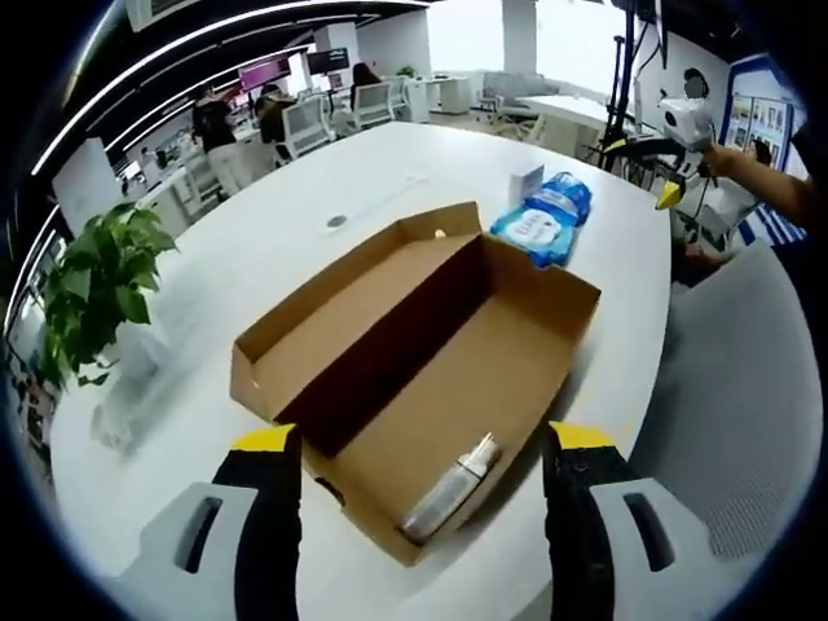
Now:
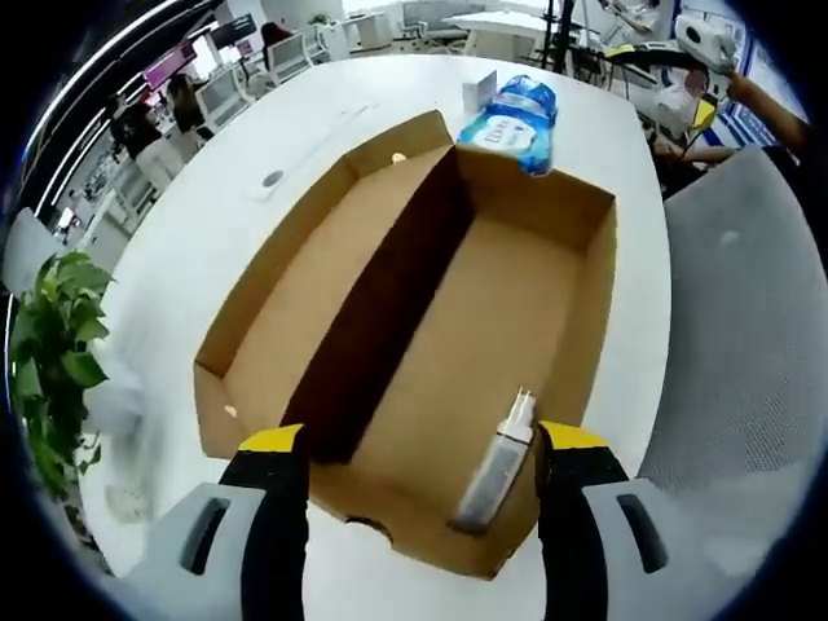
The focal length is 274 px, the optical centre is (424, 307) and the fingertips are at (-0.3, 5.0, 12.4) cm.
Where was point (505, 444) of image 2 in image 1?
[462, 473]
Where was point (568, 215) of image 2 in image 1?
[561, 304]
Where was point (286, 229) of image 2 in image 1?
[339, 268]
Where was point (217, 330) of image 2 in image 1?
[263, 325]
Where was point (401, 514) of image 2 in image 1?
[360, 501]
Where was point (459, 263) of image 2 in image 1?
[467, 329]
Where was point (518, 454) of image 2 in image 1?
[469, 484]
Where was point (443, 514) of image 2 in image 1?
[394, 520]
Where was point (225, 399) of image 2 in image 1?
[253, 376]
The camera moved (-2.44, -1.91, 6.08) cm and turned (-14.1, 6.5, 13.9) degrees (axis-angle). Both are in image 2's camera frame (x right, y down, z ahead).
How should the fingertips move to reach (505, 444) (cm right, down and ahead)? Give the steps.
Same point in image 1: (462, 473)
Lens distortion: too large to triangulate
Depth by eye: about 17.2 cm
Right of the camera: about 5.8 cm
Down from the camera: about 9.8 cm
From the fingertips = (right, down, depth) - fingertips = (5.8, 9.8, 17.2) - (-0.3, 5.0, 12.4) = (6.1, 4.8, 4.8) cm
Would the fingertips close on that exact spot? no
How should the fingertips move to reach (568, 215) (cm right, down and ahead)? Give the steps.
Same point in image 1: (561, 304)
Lens distortion: too large to triangulate
Depth by eye: about 21.8 cm
Right of the camera: about 13.4 cm
Down from the camera: about -8.5 cm
From the fingertips = (right, down, depth) - fingertips = (13.4, -8.5, 21.8) - (-0.3, 5.0, 12.4) = (13.7, -13.5, 9.4) cm
Would the fingertips close on that exact spot? no
